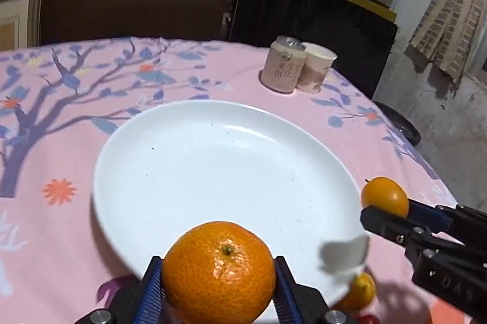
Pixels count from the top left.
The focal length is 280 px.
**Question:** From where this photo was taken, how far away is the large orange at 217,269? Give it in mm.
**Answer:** I'd say 98 mm.

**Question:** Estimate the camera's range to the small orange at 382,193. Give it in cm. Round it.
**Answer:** Depth: 18 cm.

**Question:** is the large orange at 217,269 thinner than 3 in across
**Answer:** Yes

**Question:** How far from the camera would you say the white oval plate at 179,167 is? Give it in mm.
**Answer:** Close to 281 mm.

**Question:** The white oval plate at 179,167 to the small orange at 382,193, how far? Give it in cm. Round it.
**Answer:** It's about 19 cm.

